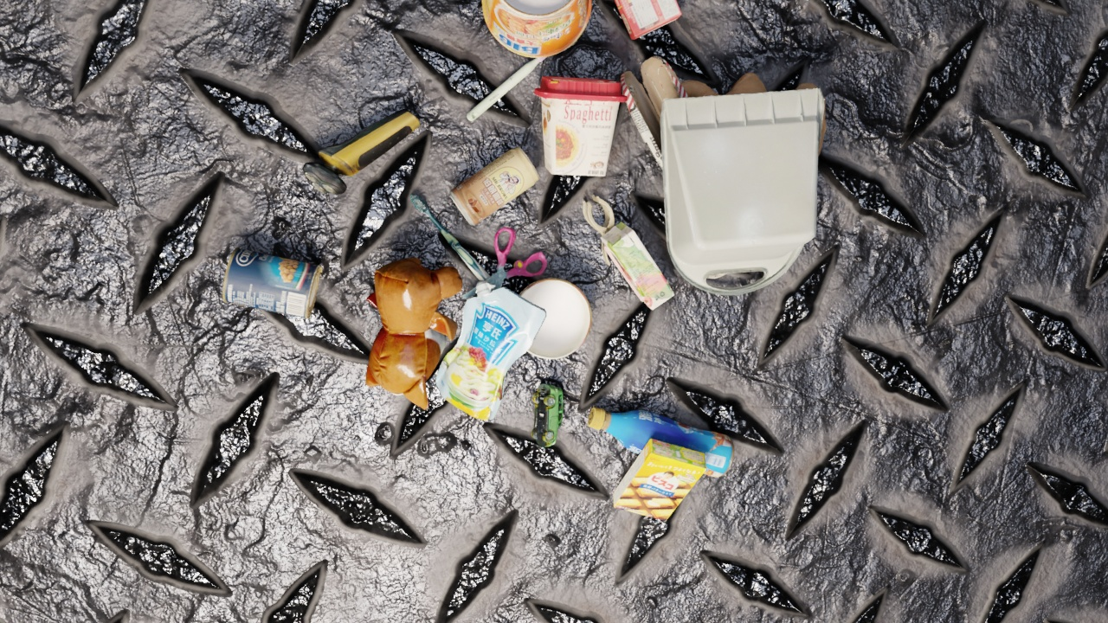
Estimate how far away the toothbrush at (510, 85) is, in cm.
109.9
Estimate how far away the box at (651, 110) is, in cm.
110.9
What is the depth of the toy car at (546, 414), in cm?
115.4
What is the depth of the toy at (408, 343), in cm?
108.5
